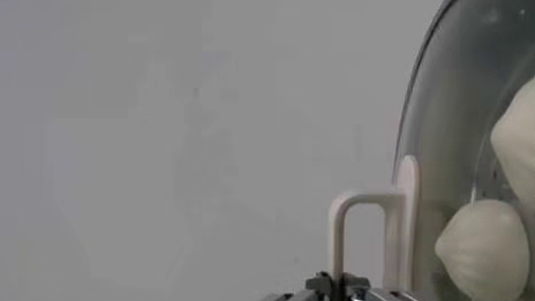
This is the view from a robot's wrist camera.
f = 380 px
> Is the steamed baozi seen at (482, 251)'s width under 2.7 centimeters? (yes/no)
No.
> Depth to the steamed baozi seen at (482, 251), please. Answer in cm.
25.5
